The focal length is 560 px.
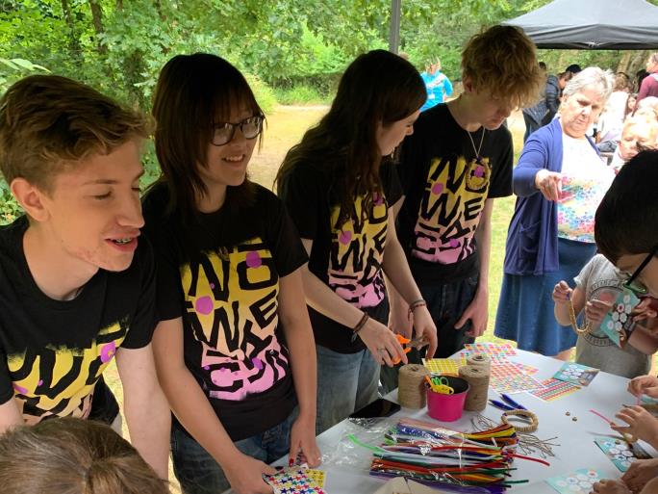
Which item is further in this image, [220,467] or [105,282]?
[220,467]

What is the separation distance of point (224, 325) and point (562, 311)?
1548 millimetres

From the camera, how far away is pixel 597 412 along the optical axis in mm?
1604

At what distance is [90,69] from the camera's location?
372 centimetres

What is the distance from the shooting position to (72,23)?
12.6 feet

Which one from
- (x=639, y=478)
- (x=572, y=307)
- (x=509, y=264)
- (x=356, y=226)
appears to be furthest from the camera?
(x=509, y=264)

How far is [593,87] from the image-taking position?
2.96 m

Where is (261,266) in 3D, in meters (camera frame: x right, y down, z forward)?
(-0.17, 0.05, 1.39)

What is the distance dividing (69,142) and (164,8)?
10.3 feet

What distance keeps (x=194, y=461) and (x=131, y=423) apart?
9.3 inches

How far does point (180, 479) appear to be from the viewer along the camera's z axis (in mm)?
1442

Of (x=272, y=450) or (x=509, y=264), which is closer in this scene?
(x=272, y=450)

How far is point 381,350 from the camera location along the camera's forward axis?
1638 mm

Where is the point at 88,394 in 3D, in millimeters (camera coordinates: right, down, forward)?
(-511, 312, 1196)

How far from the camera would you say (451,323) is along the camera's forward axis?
7.06ft

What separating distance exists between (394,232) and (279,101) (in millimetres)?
5089

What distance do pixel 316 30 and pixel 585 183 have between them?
83.4 inches

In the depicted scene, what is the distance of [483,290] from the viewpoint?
2.18 meters

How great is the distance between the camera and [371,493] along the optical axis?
124 centimetres

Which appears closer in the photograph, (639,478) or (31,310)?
(31,310)

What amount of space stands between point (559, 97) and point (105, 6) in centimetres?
465

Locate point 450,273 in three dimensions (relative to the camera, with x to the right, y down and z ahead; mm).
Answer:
(454, 100, 2104)

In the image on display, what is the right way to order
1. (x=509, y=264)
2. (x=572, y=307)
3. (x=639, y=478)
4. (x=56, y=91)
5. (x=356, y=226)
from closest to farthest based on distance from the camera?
1. (x=56, y=91)
2. (x=639, y=478)
3. (x=356, y=226)
4. (x=572, y=307)
5. (x=509, y=264)
